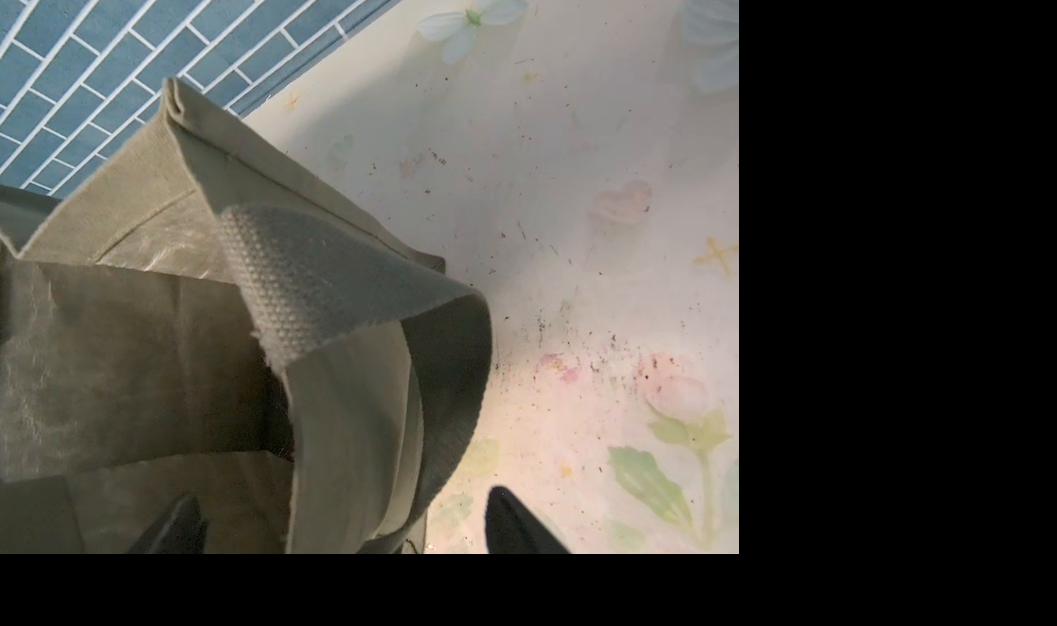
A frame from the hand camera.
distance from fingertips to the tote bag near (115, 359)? 0.228 m
